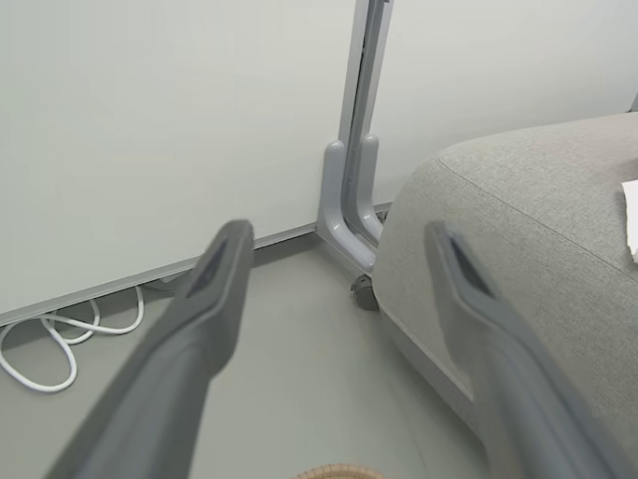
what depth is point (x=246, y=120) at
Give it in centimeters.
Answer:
65.9 cm
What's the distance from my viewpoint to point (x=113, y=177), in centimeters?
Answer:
59.8 cm
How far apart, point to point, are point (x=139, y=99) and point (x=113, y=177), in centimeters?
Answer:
10.9 cm
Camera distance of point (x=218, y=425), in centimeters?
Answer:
59.8 cm
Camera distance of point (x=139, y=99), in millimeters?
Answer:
562 mm
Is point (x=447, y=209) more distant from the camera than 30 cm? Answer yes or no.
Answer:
yes
